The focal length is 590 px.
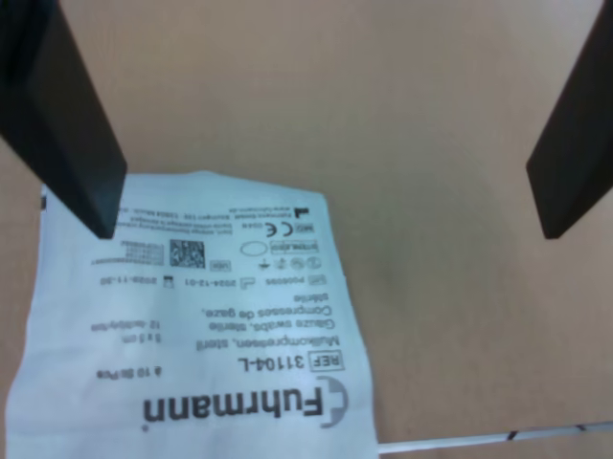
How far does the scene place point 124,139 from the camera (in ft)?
0.64

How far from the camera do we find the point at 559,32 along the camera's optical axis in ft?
0.83

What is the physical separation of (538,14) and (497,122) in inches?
2.93

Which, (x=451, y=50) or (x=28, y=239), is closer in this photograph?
(x=28, y=239)

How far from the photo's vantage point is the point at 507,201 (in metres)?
0.20

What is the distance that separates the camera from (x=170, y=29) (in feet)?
0.75

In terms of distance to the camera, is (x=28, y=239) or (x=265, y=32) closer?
(x=28, y=239)

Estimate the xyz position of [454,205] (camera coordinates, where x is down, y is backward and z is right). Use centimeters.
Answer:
(-0.8, -19.8, 4.8)

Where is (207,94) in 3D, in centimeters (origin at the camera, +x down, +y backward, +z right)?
(-4.8, -21.1, -3.6)

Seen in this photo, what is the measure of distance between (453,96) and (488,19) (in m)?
0.05

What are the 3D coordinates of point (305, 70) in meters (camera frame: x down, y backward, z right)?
(-0.060, -0.223, -0.002)

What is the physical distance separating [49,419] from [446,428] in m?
0.10

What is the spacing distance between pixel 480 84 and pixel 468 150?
3.5 centimetres

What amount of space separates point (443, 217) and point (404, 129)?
0.04 meters

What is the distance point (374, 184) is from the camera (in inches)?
7.83

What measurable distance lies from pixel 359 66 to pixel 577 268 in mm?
107

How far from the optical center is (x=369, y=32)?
0.786ft

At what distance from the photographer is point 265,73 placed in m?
0.22

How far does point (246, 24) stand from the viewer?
0.770ft

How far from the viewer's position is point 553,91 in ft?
0.76

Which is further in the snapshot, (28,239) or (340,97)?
(340,97)
